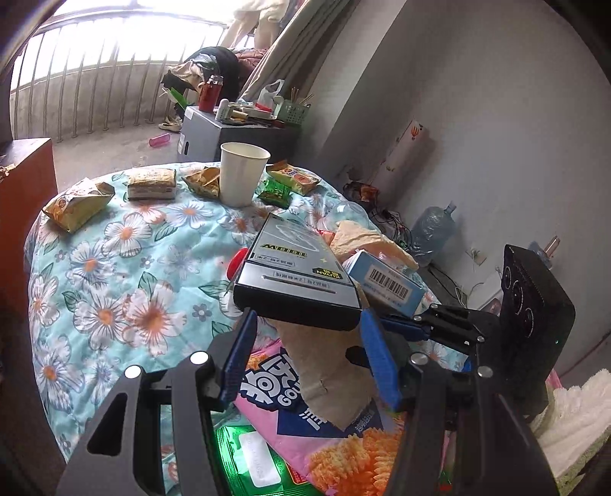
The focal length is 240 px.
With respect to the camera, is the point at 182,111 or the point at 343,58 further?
the point at 182,111

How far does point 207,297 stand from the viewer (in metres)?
0.215

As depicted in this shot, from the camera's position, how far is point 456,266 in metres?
1.590

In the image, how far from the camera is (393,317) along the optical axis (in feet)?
0.618

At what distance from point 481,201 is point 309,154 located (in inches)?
50.12

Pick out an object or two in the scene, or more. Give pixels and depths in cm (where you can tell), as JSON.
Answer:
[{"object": "blue barcode box", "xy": [385, 280], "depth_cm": 18.9}, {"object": "water jug", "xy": [433, 229]}, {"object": "paper cup", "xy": [242, 173], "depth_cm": 29.7}, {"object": "grey cabinet", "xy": [229, 135], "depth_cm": 86.4}]

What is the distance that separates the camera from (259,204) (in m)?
0.370

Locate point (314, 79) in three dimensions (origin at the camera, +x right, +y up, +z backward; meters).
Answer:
(0.050, 1.096, -1.144)

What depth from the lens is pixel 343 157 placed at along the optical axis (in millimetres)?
1577

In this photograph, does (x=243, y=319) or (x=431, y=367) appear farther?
(x=243, y=319)

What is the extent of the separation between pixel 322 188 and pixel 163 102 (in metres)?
2.006

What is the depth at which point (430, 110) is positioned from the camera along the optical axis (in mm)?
1294

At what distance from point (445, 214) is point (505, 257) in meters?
1.480

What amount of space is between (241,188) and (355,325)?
0.838ft

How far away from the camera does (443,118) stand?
126.5 centimetres

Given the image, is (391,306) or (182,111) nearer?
(391,306)

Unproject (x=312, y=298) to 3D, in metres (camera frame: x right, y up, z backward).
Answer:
(0.004, -0.024, -0.137)

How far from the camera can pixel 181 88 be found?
106.4 cm
